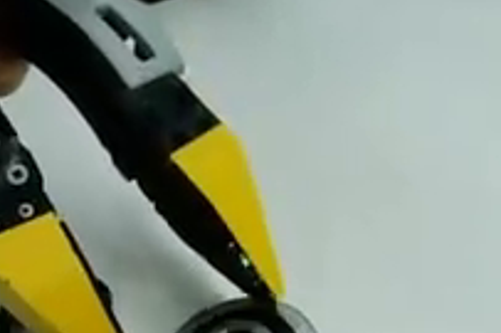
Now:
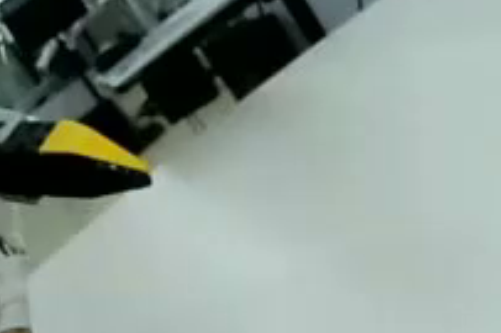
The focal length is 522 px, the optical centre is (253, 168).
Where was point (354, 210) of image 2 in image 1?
[273, 94]
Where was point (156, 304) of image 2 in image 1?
[56, 128]
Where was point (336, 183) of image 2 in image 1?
[267, 69]
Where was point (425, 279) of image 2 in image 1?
[315, 167]
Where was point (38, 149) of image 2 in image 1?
moved
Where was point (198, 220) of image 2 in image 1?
hidden
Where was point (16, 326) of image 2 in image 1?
out of view
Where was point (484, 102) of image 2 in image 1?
[436, 47]
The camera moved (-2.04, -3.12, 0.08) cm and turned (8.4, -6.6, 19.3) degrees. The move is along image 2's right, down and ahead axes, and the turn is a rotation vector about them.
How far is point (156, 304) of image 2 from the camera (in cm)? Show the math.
In image 1: (56, 128)
Lens distortion: too large to triangulate
Estimated depth ~ 32.9 cm
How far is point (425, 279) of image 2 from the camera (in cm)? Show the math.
In image 1: (315, 167)
Lens distortion: too large to triangulate
Estimated depth ~ 22.0 cm
